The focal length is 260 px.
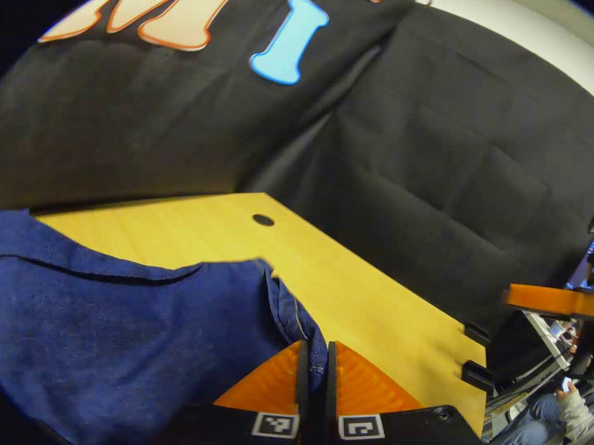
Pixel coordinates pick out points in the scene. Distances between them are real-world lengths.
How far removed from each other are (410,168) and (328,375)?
0.62m

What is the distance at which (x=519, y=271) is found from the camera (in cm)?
50.7

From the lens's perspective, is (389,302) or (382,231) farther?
(382,231)

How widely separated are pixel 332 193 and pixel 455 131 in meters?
0.38

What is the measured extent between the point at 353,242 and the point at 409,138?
0.36m

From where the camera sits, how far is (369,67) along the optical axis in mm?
554

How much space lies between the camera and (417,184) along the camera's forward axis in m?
0.60

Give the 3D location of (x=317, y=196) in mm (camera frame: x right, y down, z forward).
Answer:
(57, -84, 719)

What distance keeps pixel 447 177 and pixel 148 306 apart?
0.67 meters

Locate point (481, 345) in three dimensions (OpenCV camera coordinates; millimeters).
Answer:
(395, 300, 392)

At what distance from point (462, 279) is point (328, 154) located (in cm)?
54.4

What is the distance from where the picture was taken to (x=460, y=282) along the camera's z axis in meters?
0.60

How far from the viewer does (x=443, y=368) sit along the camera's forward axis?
31.2 centimetres

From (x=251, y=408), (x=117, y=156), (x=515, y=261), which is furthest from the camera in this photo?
(x=515, y=261)

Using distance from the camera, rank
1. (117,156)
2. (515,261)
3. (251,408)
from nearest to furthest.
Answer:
(251,408) → (117,156) → (515,261)

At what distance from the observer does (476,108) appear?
474 millimetres

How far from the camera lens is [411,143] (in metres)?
0.58

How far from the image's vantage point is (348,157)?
0.65 meters

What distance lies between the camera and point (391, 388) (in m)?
0.08

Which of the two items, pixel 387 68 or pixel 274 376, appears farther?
pixel 387 68

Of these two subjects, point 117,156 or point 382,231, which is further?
point 382,231

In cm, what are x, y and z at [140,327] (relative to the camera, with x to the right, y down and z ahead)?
(-15.3, 10.8, 19.4)

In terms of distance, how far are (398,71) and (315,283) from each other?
2.045 feet
